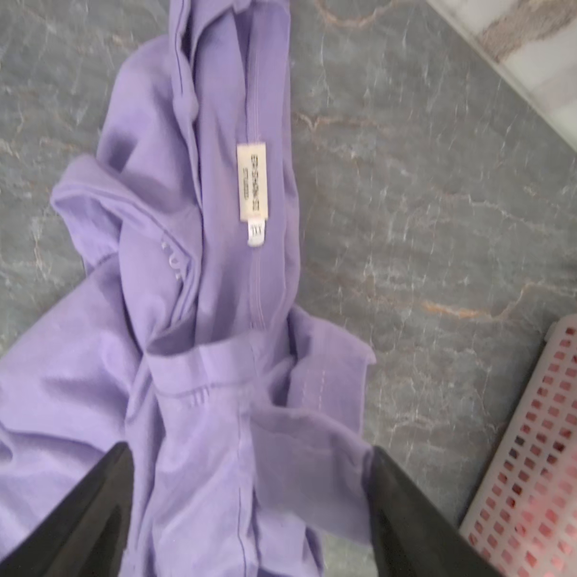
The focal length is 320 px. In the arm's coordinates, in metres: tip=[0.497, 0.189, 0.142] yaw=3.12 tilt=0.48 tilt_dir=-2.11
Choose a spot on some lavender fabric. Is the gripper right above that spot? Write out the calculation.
Lavender fabric: pixel (178, 359)
Going straight down, the gripper lands at: (214, 391)
Error right in the picture ≈ -0.016 m
Error up in the picture ≈ 0.014 m
Picture right, in the arm's axes = (cos(yaw), sin(yaw)) = (cos(3.12), sin(3.12)) = (-1.000, 0.022)
Picture up, in the arm's axes = (-sin(yaw), cos(yaw)) = (-0.022, -1.000)
Move = error right · picture right + error up · picture up = -0.016 · (-1.000, 0.022) + 0.014 · (-0.022, -1.000) = (0.016, -0.014) m
Target = tip + move = (0.497, 0.189) + (0.016, -0.014) = (0.513, 0.175) m
Distance to move = √(0.016² + (-0.014)²) = 0.021 m
Lined up (within 0.02 m)? 0.021 ≥ 0.02, so no
